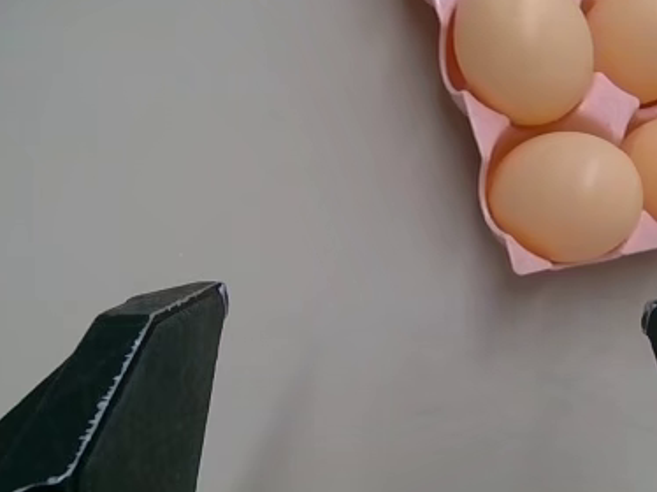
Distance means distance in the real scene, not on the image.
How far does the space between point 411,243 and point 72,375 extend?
0.501 ft

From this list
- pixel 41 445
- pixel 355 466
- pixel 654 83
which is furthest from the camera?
pixel 654 83

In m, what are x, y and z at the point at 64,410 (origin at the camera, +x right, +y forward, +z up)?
(-0.024, 0.064, -0.015)

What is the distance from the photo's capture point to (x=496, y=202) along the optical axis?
0.655 ft

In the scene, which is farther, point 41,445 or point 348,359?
point 348,359

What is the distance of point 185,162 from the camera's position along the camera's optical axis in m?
0.21

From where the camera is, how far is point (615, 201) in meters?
0.19

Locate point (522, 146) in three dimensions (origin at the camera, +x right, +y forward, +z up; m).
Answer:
(0.057, 0.201, 0.029)

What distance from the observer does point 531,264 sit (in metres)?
0.19

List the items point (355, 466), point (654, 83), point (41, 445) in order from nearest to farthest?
point (41, 445) < point (355, 466) < point (654, 83)

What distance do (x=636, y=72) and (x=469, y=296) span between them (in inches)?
3.47

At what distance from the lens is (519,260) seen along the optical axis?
0.19 meters

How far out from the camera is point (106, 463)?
62 mm

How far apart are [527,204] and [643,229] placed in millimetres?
38

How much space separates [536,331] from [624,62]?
8.8cm

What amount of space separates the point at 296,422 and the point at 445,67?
0.12m

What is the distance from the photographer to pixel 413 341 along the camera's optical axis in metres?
0.20

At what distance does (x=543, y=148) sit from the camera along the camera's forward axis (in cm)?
19.5

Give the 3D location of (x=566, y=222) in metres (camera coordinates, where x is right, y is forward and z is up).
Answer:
(0.066, 0.187, 0.007)

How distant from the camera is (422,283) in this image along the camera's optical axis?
206 mm

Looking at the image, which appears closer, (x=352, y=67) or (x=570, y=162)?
(x=570, y=162)

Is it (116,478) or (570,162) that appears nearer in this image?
(116,478)

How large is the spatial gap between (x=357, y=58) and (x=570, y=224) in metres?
0.09
